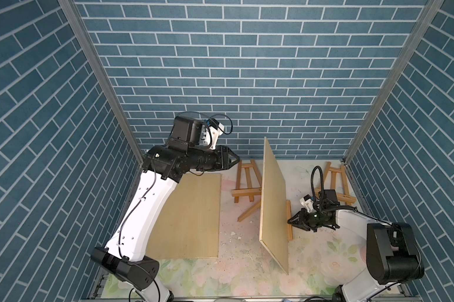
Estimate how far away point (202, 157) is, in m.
0.56
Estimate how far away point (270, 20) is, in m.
0.75
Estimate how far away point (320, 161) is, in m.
1.24
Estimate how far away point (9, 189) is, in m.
0.53
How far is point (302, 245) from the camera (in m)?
0.91
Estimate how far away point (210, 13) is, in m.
0.74
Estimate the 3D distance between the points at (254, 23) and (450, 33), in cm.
61.9
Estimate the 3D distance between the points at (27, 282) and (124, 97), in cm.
76.0
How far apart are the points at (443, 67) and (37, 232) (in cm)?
132.7
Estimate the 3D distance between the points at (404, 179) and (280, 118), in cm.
57.6
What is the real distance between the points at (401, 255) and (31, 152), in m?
0.97
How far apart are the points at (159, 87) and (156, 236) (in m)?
0.65
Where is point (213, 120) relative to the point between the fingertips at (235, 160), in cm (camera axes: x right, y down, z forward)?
-6.4, -10.9, -6.3
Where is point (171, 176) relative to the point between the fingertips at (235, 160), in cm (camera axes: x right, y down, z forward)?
-13.4, 5.2, -21.8
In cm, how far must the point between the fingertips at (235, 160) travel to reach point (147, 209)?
32.2
